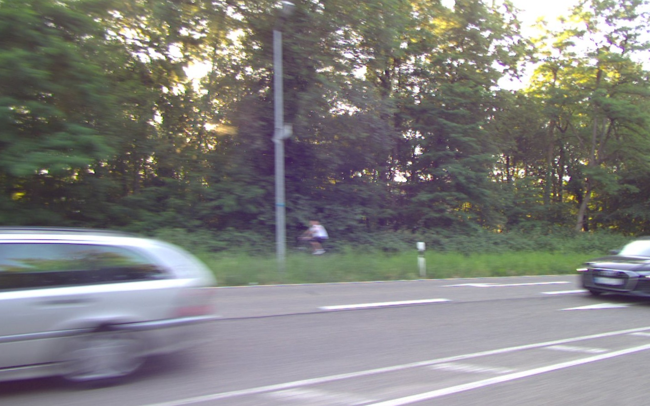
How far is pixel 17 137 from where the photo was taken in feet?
45.8

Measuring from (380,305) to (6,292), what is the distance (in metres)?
5.84

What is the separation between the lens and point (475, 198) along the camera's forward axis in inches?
1032

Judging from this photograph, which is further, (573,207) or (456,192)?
(573,207)

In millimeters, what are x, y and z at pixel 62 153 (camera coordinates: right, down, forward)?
(-7993, -1438, 13795)

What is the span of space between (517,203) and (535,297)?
76.2 feet

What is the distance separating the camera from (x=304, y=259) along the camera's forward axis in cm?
1229

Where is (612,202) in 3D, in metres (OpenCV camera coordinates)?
(22.28, -0.01, 34.64)

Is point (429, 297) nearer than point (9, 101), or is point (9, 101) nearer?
point (429, 297)

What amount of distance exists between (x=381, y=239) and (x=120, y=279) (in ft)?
57.1

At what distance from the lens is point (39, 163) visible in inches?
525

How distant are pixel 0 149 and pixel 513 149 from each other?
3760cm

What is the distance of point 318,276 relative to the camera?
12194 mm

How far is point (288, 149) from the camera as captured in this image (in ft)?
71.9

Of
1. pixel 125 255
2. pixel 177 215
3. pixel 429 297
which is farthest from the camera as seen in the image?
pixel 177 215

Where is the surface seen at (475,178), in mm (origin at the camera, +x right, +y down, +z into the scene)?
(8872, -1348, 26370)

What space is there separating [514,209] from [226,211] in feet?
84.1

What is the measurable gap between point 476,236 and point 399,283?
14207 mm

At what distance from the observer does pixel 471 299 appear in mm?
9010

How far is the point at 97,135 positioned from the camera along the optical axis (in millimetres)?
14174

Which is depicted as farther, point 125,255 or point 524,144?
point 524,144

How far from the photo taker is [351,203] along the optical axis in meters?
21.2

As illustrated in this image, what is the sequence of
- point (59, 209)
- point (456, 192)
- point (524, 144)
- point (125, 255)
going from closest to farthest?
point (125, 255)
point (59, 209)
point (456, 192)
point (524, 144)
